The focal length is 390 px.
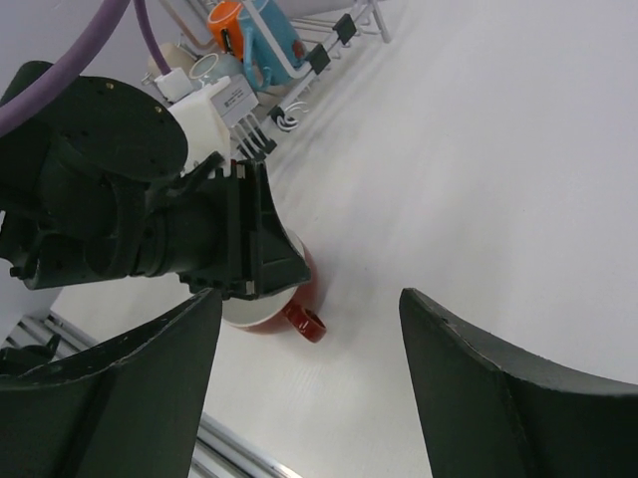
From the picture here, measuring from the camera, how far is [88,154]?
0.149m

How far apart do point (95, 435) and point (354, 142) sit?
50.8 centimetres

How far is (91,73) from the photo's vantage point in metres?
0.712

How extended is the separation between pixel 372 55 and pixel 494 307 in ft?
1.473

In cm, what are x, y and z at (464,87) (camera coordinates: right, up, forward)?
(18.5, 19.8, 49.4)

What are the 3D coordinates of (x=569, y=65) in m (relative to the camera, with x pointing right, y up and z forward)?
(0.284, 0.201, 0.438)

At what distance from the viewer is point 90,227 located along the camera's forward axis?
182 millimetres

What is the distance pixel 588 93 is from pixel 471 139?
0.124 metres

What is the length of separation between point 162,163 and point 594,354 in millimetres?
332

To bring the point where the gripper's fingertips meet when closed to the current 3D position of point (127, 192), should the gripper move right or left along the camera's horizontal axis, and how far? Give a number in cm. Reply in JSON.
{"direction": "left", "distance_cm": 7.9}

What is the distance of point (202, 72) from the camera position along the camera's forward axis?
0.548m

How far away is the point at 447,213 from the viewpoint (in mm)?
417

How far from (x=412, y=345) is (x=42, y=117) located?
157 mm

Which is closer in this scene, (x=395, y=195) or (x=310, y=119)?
(x=395, y=195)

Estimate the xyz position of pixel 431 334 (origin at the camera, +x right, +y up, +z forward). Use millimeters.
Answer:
(31, -26, 109)

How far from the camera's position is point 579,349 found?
305 millimetres

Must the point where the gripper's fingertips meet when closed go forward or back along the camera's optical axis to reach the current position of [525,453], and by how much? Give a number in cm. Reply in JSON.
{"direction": "back", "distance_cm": 8.6}

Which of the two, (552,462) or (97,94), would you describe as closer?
(552,462)

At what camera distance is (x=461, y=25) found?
1.817 feet

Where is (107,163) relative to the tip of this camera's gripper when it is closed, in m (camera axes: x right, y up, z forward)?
(-0.079, 0.051, 0.003)

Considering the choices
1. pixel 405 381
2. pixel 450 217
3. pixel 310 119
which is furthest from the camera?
pixel 310 119

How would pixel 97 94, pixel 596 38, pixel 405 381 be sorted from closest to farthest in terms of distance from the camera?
1. pixel 97 94
2. pixel 405 381
3. pixel 596 38

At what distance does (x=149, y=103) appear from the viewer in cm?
17.4

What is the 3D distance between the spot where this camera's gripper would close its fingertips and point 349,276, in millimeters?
289

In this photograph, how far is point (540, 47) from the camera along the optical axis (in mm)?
469

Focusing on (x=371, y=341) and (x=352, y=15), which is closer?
(x=371, y=341)

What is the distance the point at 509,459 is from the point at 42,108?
175mm
